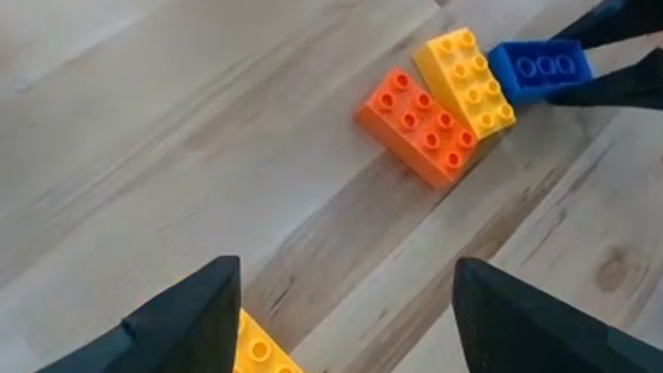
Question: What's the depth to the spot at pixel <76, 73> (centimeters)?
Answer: 25.2

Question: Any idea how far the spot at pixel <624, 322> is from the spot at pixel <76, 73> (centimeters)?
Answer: 34.3

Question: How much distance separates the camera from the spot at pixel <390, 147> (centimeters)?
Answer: 30.1

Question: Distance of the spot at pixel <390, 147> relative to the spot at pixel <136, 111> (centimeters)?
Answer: 13.6

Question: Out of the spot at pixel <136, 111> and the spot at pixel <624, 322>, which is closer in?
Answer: spot at pixel <136, 111>

